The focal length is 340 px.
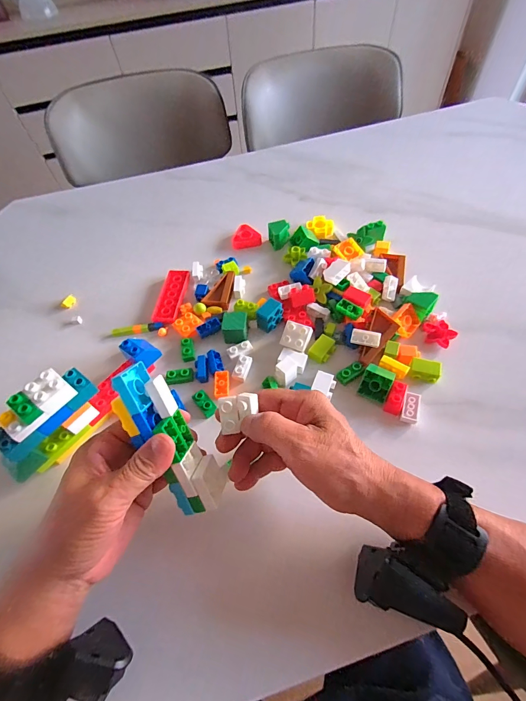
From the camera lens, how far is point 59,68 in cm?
130.8

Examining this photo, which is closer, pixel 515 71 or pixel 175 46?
pixel 175 46

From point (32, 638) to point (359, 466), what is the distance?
0.792 ft

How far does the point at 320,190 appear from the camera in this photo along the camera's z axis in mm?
628

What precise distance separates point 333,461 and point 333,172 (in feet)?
1.945

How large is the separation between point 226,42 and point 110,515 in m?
1.993

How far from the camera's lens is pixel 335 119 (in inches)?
40.37

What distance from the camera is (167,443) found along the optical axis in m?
0.244

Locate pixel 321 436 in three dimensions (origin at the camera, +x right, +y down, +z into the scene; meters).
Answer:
(0.043, 0.063, 0.246)

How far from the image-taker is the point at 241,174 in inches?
26.33

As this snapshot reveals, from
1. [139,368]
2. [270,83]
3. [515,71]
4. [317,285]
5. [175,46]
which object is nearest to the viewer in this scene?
[139,368]

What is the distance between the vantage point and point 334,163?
25.77 inches

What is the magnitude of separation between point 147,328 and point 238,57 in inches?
69.10

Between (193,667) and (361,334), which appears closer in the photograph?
(193,667)

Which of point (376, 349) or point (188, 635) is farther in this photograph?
point (376, 349)

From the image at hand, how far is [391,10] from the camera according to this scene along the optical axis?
1.684m

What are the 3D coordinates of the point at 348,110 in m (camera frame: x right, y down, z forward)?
(0.259, -0.722, 1.013)

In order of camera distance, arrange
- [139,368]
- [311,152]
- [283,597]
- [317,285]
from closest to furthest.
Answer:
[139,368], [283,597], [317,285], [311,152]

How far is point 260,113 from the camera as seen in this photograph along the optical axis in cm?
97.1

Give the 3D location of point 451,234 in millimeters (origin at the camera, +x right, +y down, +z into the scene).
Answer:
(306, -188, 545)

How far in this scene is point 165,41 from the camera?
1444 mm

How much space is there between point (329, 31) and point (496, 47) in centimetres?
112.6

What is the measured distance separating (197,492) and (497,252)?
538mm
